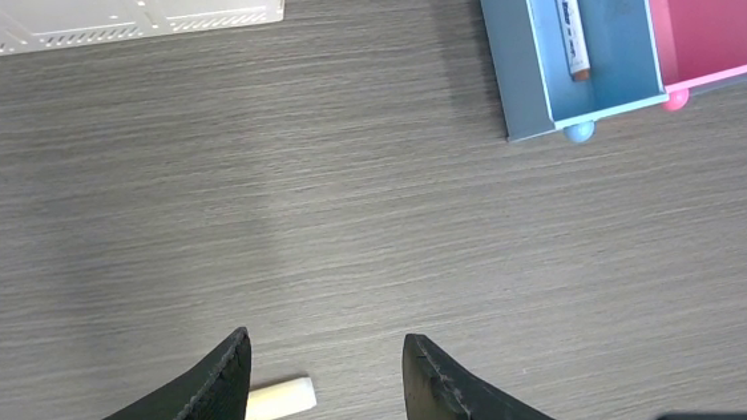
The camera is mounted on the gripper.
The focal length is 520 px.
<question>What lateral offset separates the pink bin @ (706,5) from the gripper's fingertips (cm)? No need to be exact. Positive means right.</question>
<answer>26</answer>
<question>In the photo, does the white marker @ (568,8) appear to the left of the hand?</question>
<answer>no</answer>
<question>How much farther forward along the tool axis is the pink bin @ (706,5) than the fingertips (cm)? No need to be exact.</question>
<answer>29</answer>
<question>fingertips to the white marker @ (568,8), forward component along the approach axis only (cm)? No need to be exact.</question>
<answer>30</answer>
